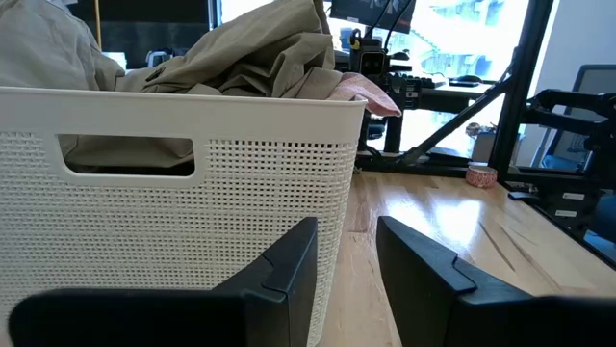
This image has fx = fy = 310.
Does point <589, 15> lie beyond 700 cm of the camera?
no
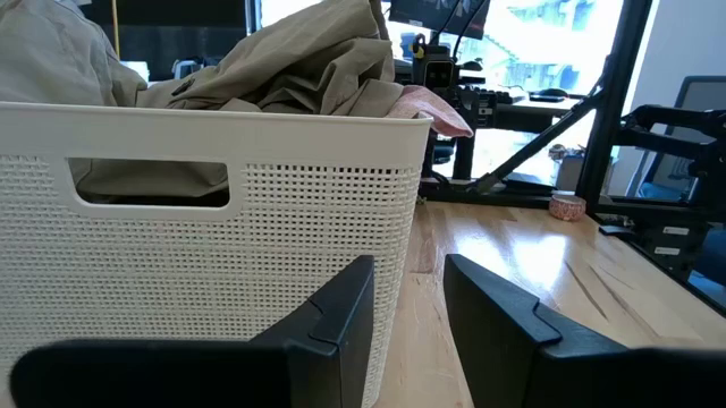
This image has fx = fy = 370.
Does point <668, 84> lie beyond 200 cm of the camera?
yes
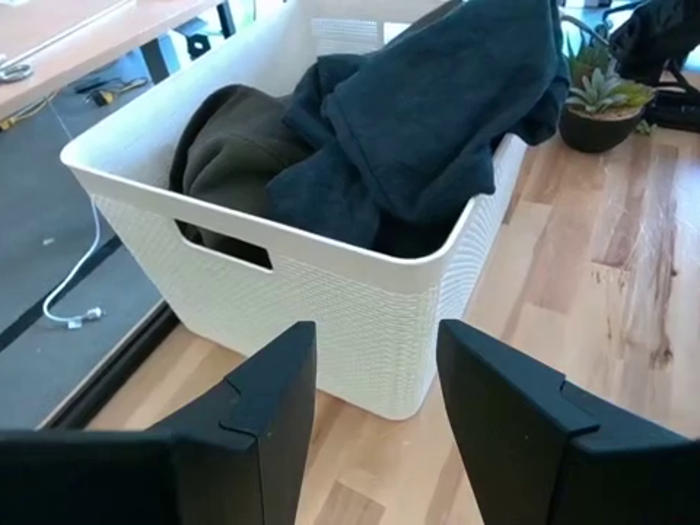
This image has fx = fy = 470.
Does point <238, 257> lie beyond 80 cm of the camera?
no
